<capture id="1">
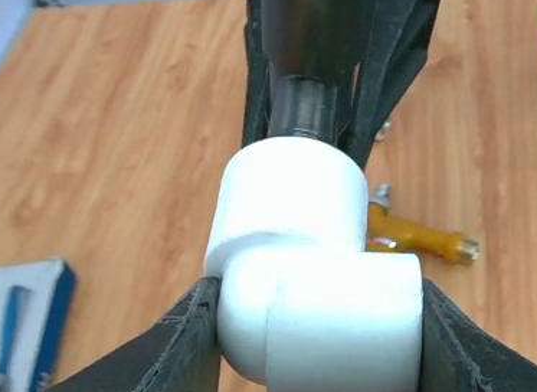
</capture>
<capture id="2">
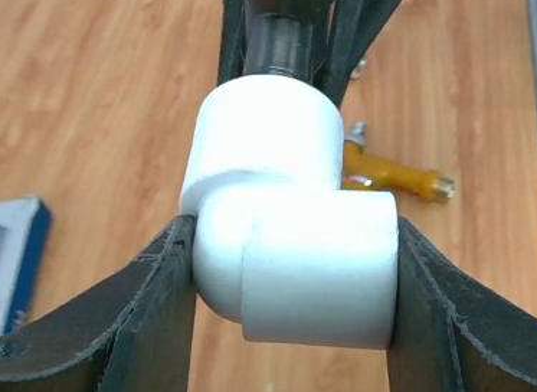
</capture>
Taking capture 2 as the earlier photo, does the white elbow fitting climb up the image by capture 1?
No

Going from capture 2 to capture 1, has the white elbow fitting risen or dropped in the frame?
Dropped

